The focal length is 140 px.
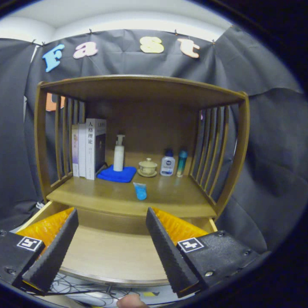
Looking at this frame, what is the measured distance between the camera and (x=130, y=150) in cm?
63.7

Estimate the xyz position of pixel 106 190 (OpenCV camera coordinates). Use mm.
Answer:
(-155, 144, 432)

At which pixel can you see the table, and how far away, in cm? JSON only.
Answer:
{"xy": [103, 197], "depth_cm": 38.6}

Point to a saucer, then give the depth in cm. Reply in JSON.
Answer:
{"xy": [147, 174], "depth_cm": 59.0}

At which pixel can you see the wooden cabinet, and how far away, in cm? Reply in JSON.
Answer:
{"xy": [142, 141], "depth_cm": 63.1}

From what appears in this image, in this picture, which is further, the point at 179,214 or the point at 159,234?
the point at 179,214

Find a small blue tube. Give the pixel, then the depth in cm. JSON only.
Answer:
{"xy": [140, 190], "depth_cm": 44.0}

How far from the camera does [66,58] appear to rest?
2.355ft

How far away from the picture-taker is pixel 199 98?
0.415m

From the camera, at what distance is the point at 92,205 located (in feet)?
1.091

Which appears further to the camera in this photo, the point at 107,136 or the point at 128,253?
the point at 107,136

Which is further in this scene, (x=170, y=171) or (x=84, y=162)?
(x=170, y=171)

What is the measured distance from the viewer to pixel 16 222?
0.571 m

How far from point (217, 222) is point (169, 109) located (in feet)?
3.059

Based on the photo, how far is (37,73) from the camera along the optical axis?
2.200 ft

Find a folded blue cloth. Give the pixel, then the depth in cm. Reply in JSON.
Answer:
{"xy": [117, 174], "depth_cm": 54.2}

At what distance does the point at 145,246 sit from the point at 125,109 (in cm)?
62.7

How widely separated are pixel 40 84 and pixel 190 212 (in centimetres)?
60.7

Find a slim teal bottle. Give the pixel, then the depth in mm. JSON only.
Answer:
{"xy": [181, 163], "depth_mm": 646}

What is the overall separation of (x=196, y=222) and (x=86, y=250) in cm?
36.1

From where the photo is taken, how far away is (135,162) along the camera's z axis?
0.651 metres

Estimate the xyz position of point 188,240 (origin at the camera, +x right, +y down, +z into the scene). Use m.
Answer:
(0.031, 0.070, 0.078)

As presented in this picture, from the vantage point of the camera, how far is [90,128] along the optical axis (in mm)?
442
